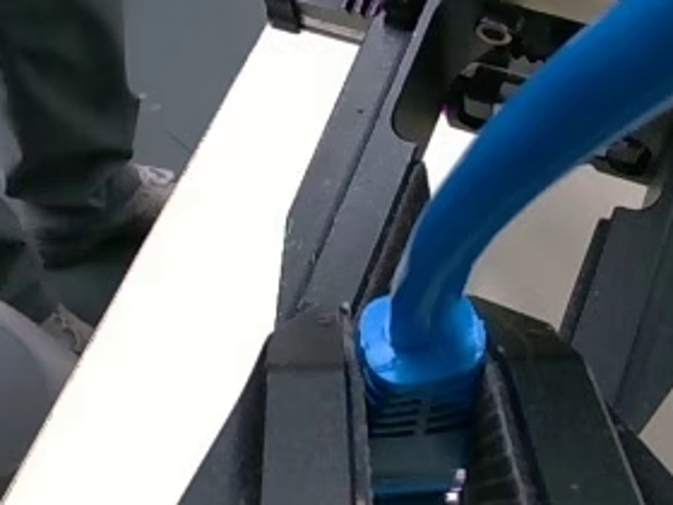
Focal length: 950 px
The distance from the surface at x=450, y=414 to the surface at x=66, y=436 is 0.110 m.
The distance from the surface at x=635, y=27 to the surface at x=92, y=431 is 0.143 m.
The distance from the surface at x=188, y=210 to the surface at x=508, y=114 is 0.153 m.
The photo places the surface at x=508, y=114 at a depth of 0.061 m.
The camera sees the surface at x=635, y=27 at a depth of 0.054 m.
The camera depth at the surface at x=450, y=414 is 0.085 m.
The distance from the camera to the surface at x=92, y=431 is 0.174 m.
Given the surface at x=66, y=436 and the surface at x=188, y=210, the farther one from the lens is the surface at x=188, y=210.
